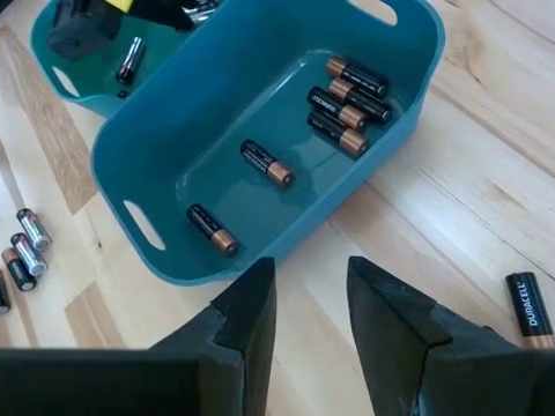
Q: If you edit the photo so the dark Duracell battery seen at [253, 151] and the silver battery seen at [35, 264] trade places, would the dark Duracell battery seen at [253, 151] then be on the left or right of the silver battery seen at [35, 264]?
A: Left.
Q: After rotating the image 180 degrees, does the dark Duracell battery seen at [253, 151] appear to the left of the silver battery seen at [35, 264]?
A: Yes.
